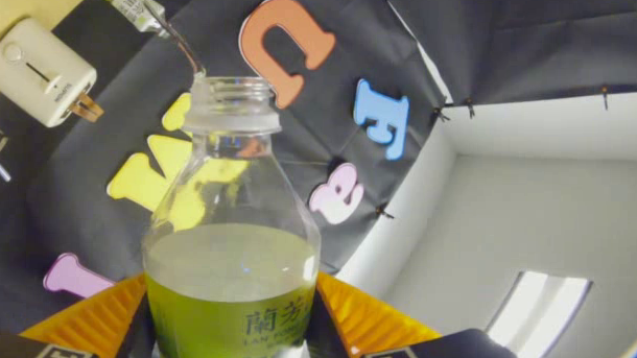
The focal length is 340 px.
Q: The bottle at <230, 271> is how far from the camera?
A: about 8.8 centimeters
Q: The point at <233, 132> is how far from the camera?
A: about 9.4 centimeters
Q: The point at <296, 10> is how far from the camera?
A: about 82.6 centimeters
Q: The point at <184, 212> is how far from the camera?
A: about 9.5 centimeters
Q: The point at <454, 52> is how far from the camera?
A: about 101.0 centimeters
